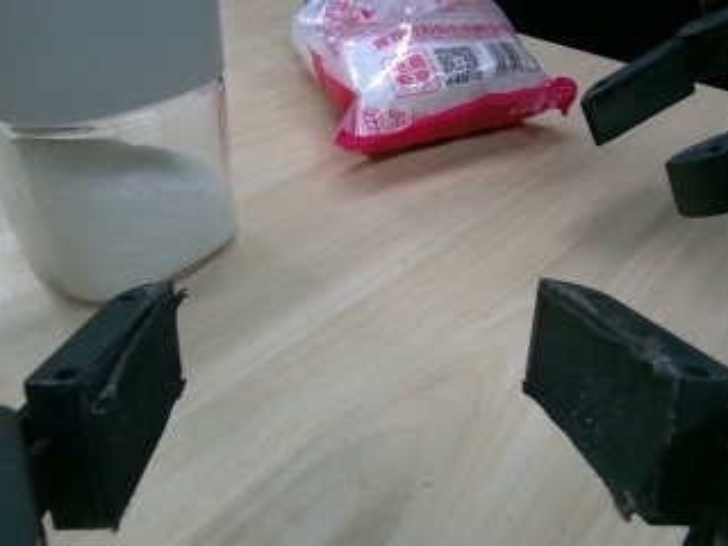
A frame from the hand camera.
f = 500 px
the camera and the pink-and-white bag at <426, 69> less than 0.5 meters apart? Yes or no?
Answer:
yes
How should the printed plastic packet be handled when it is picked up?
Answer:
It should be gripped gently so that the soft packaging does not tear.
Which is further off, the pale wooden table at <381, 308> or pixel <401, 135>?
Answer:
pixel <401, 135>
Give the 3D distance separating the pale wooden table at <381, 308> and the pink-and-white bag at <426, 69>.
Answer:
0.131 meters
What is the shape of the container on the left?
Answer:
It is roughly cylindrical.
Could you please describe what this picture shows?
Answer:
A robot gripper's black jaws are positioned over a light wood-grain surface that holds a partly filled clear container and a printed plastic packet, with parts of another black device at the right.
